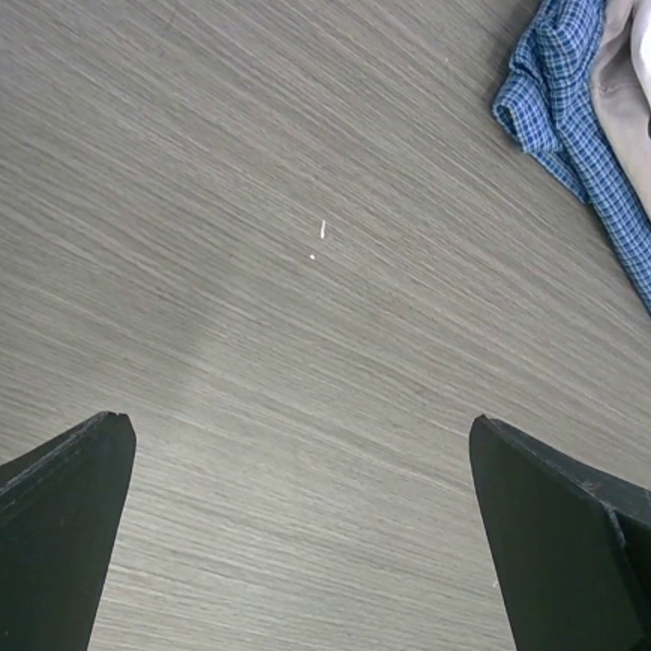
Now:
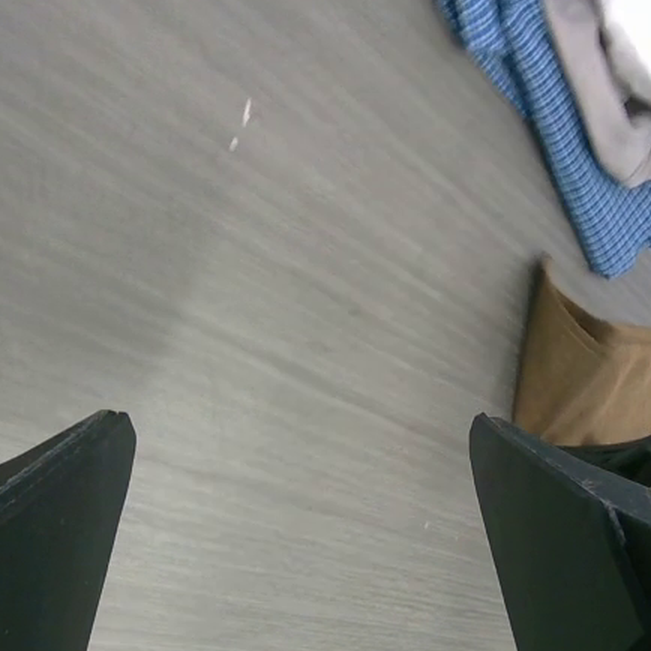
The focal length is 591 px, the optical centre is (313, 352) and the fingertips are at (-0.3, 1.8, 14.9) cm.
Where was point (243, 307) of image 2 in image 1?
[319, 393]
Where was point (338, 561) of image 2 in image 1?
[408, 615]
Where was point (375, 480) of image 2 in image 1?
[444, 542]
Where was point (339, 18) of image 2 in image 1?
[400, 140]
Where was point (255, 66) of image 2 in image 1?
[329, 192]
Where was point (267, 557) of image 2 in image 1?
[344, 609]
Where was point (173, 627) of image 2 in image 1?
out of view
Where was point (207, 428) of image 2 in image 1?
[291, 497]
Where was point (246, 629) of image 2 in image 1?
out of view
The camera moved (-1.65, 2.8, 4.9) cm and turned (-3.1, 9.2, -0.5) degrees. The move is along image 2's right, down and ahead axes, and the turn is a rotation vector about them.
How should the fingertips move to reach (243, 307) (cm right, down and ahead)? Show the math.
Same point in image 1: (319, 393)
Lens distortion: small
With the camera's turn undone = (319, 393) rotated by (3.1, -9.2, 0.5) degrees = (223, 361)
Disparity in y = 361 - 307 = 54 px
Pixels from centre = 361 - 352 = 9 px
Depth = (focal length × move down - pixels from centre × move ahead) / disparity = (591 × 2.8 - 9 × 4.9) / 54 = (1654.8 - 44.1) / 54 = 1610.7 / 54 = 29.8 cm
Right of the camera = (x - centre x) × depth / focal length = (243 - 313) × 29.8 / 591 = -3.5 cm
Down from the camera = (y - centre y) × depth / focal length = (307 - 352) × 29.8 / 591 = -2.3 cm
From the fingertips = (right, down, depth) - fingertips = (-3.5, -2.3, 29.8) - (-0.3, 1.8, 14.9) = (-3.2, -4.1, 14.9) cm
Is that point where the fingertips would close? no
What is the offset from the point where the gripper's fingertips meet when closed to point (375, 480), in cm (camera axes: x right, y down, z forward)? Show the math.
Same point in image 1: (444, 542)
Lens distortion: small
With the camera's turn undone = (444, 542) rotated by (3.1, -9.2, 0.5) degrees = (344, 504)
Disparity in x = 344 - 375 = -31 px
Pixels from centre = 344 - 313 = 31 px
Depth = (focal length × move right - pixels from centre × move ahead) / disparity = (591 × (-1.65) - 31 × 4.9) / (-31) = (-975.15 - 151.9) / (-31) = -1127.05 / (-31) = 36.4 cm
Right of the camera = (x - centre x) × depth / focal length = (375 - 313) × 36.4 / 591 = 3.8 cm
Down from the camera = (y - centre y) × depth / focal length = (480 - 352) × 36.4 / 591 = 7.9 cm
From the fingertips = (right, down, depth) - fingertips = (3.8, 7.9, 36.4) - (-0.3, 1.8, 14.9) = (4.1, 6.1, 21.5) cm
Is that point where the fingertips would close? no
